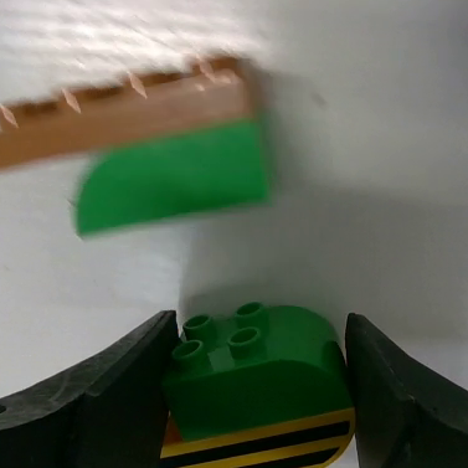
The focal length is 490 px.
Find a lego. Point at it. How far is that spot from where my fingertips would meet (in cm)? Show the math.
Where the fingertips would meet: pixel (261, 326), depth ≈ 14.9 cm
Lego: pixel (260, 366), depth ≈ 11.8 cm
Forward = object depth - fingertip depth = 11.8 - 14.9 = -3.1 cm
Right of the fingertips ≈ 0.1 cm
Down from the fingertips ≈ 0.6 cm
Distance = sqrt(forward^2 + right^2 + down^2) = sqrt((-3.1)^2 + 0.1^2 + 0.6^2) = 3.2 cm
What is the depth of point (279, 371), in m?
0.119
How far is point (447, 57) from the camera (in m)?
0.124
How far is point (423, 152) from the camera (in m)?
0.133
